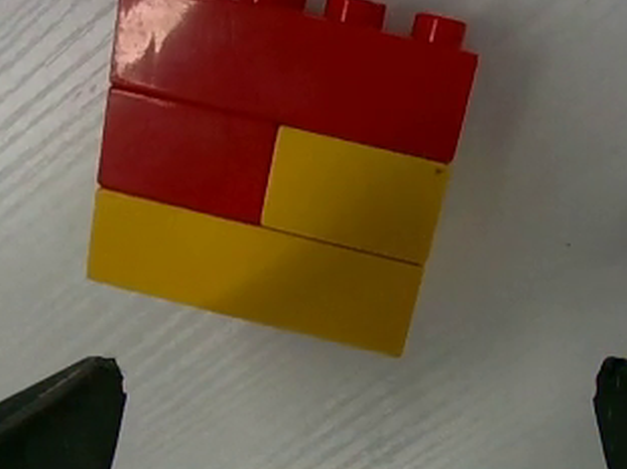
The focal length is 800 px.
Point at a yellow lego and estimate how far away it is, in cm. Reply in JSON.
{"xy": [349, 194], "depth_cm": 14.1}
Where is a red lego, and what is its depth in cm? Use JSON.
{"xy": [251, 57], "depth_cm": 13.7}
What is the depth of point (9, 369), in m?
0.196
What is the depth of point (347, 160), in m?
0.139
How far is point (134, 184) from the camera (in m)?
0.146
